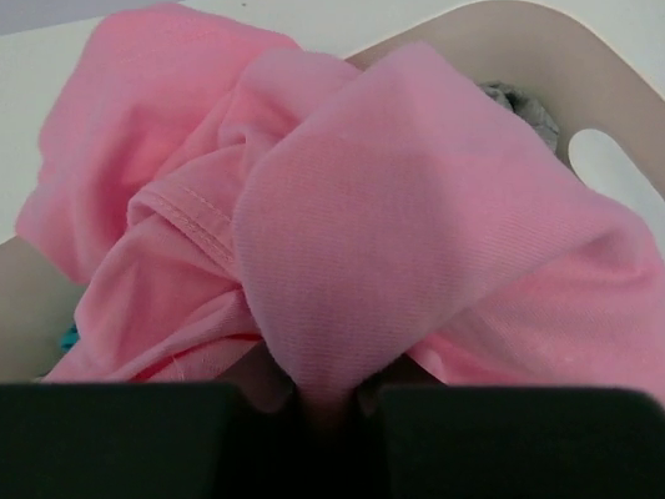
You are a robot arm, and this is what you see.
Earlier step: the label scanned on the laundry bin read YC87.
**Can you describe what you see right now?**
My dark gripper is pinching a piece of pink fabric above a light-coloured container, with a bit of grey cloth visible behind it.

**hey which is further back, point 121,147 or the bright pink soft t-shirt near 411,221**
point 121,147

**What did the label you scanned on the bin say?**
The label on the bin said YC87.

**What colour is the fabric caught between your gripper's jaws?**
Pink

**Q: distance between the bright pink soft t-shirt near 411,221 and point 270,389, in cm? Leave out the unit.**
3

**If you measured straight from point 144,116 to point 121,147 with a ruler, what would you get, in cm? Leave out the unit.**
1

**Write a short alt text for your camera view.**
A robot gripper holds a bunched-up pink cloth over a pale basket-like container.

